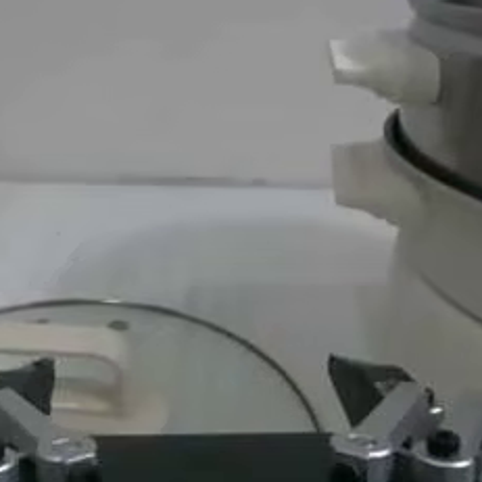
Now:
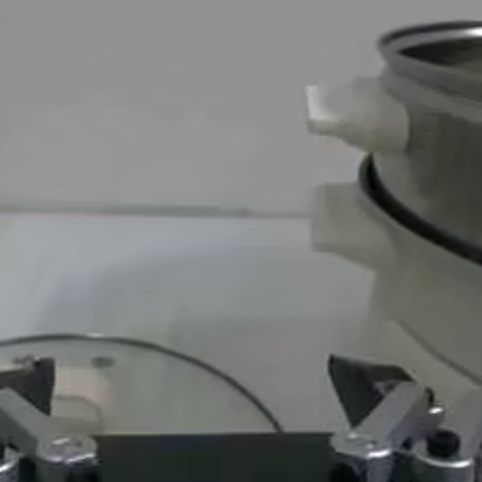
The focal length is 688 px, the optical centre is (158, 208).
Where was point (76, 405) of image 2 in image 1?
[93, 364]
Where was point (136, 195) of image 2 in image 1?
[149, 164]
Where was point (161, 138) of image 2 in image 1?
[174, 106]
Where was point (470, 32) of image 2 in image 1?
out of view
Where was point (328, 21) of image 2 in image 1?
out of view
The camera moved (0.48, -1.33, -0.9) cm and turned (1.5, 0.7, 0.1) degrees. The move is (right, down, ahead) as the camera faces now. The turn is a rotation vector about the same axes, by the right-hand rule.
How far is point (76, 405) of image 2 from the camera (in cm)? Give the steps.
Same point in image 1: (93, 364)
Lens distortion: small
Without the rotation = (93, 364) rotated by (-1.5, -0.7, -0.1) degrees = (84, 383)
Parallax in y = 383 - 405 = -22 px
Pixels from centre = 383 - 208 = 175 px
Depth = (focal length * move down - pixels from centre * move ahead) / parallax = (688 * (-1.33) - 175 * (-0.9)) / (-22) = (-915.04 - (-157.5)) / (-22) = -757.54 / (-22) = 34.4 cm
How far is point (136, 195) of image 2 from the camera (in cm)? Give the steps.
Same point in image 1: (149, 164)
Lens distortion: small
Without the rotation = (149, 164) rotated by (-1.5, -0.7, -0.1) degrees = (141, 182)
Parallax in y = 182 - 195 = -13 px
Pixels from centre = 182 - 208 = -26 px
Depth = (focal length * move down - pixels from centre * move ahead) / parallax = (688 * (-1.33) - (-26) * (-0.9)) / (-13) = (-915.04 - 23.4) / (-13) = -938.44 / (-13) = 72.2 cm
